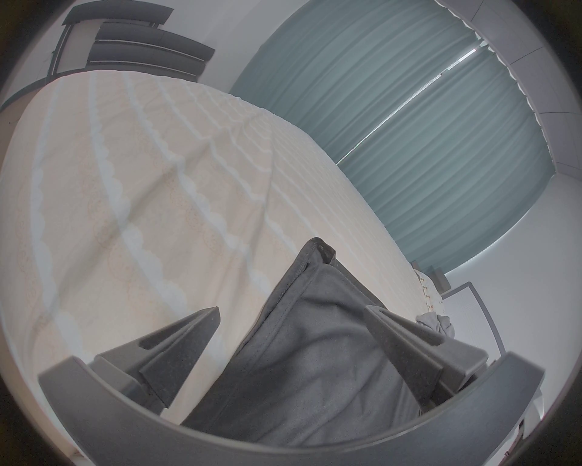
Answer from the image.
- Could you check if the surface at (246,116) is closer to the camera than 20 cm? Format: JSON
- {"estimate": false}
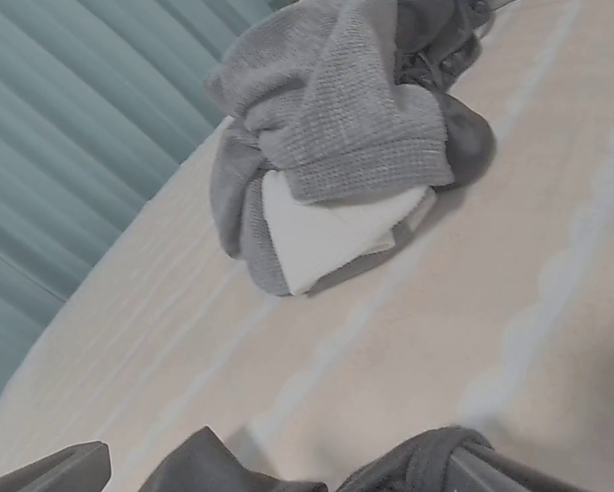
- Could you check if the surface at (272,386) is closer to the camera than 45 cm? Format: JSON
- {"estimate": true}
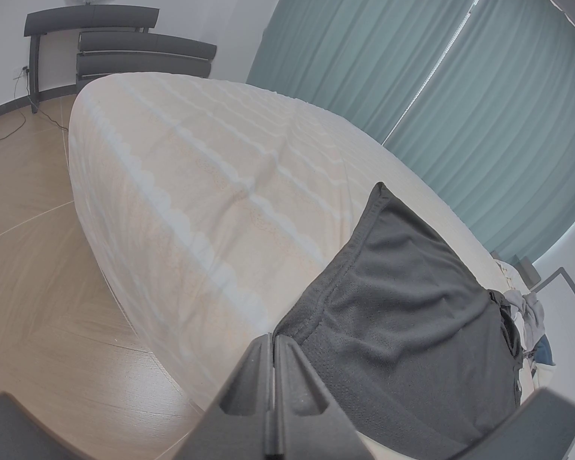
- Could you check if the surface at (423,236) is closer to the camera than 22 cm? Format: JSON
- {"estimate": false}
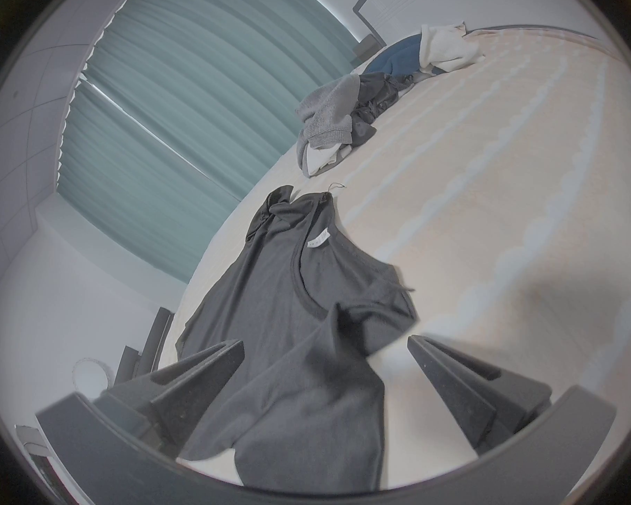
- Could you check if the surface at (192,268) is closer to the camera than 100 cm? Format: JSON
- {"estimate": false}
